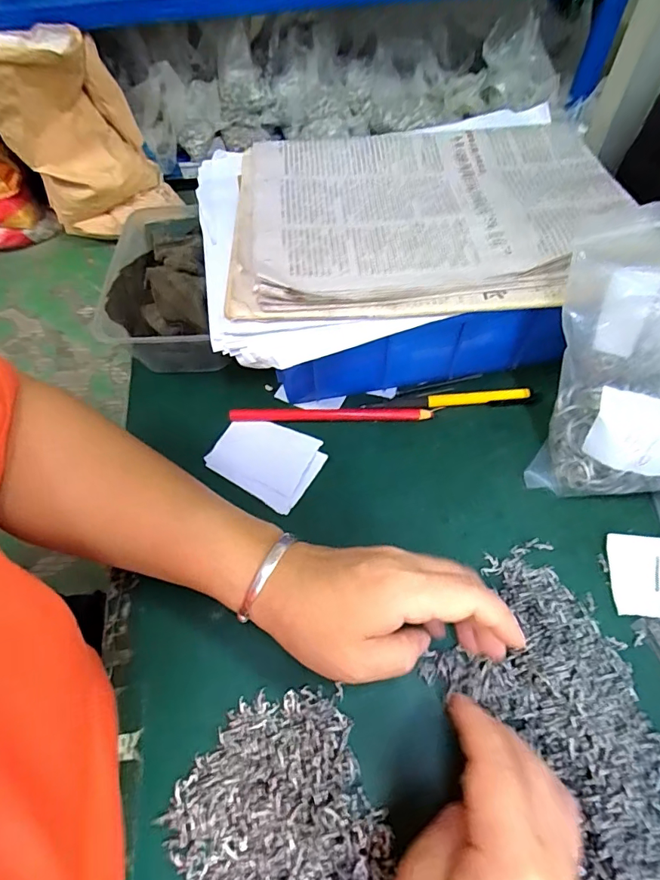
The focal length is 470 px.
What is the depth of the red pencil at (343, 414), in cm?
36.7
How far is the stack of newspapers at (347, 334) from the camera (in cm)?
34.6
